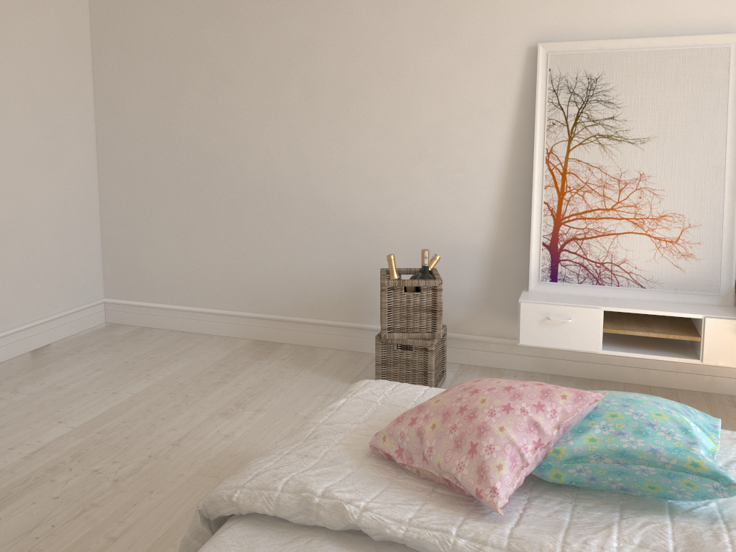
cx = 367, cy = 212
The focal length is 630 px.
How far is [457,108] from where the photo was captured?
3165 millimetres

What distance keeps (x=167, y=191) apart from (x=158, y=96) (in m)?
0.56

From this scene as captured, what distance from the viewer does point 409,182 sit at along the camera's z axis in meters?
3.29

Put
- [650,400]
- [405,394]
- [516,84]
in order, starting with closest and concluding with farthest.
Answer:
[650,400] < [405,394] < [516,84]

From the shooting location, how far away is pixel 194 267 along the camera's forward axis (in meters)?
3.79

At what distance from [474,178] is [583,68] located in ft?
2.37

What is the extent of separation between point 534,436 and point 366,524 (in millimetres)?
351

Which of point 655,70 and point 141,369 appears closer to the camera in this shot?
point 655,70

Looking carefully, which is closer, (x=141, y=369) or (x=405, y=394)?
(x=405, y=394)

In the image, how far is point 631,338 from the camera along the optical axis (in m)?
2.90

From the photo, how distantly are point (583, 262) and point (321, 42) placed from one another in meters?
1.74

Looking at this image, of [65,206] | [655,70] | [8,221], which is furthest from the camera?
[65,206]

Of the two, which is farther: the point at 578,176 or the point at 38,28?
the point at 38,28

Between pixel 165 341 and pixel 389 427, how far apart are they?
2.66 metres

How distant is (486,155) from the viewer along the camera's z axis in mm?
3142

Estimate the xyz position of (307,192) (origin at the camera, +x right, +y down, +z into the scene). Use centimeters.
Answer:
(-33, -11, 349)

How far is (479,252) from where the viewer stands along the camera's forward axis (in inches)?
126

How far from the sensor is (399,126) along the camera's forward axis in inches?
129

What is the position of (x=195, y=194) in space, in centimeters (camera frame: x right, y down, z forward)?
(-101, -10, 373)

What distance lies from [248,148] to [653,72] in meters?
2.10

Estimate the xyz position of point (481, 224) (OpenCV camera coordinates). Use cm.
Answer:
(57, 6, 319)

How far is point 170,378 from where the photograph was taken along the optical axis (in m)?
3.10

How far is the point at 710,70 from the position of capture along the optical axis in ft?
9.00
